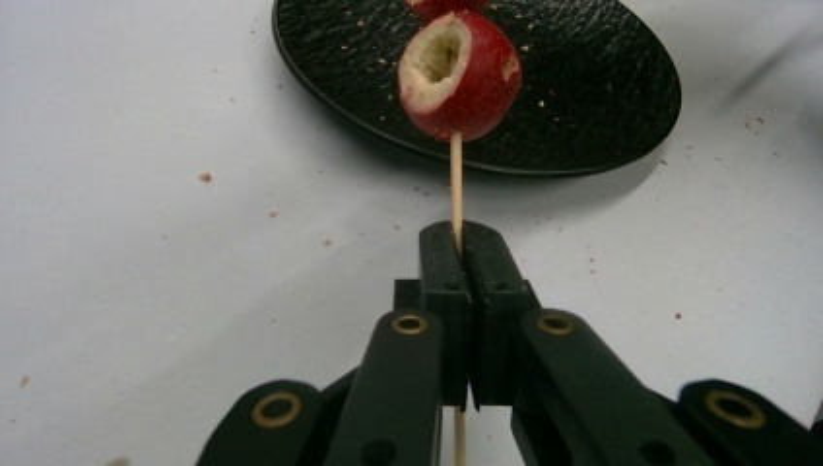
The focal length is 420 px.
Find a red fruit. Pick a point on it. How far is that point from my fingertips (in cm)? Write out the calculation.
Where the fingertips would meet: at (447, 261), depth ≈ 11.4 cm
Red fruit: at (459, 70), depth ≈ 9.3 cm
Forward = object depth − fingertip depth = 9.3 − 11.4 = -2.1 cm
Right of the fingertips ≈ 0.1 cm
Down from the fingertips ≈ -4.3 cm
Straight-line distance = √(forward² + right² + down²) = √((-2.1)² + 0.1² + (-4.3)²) = 4.8 cm
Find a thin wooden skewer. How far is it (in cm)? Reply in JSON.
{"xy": [455, 158], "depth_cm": 10.8}
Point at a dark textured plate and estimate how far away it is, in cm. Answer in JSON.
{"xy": [594, 109], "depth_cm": 20.6}
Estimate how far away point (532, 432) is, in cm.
7.0
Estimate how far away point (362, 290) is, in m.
0.146
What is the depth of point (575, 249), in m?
0.170
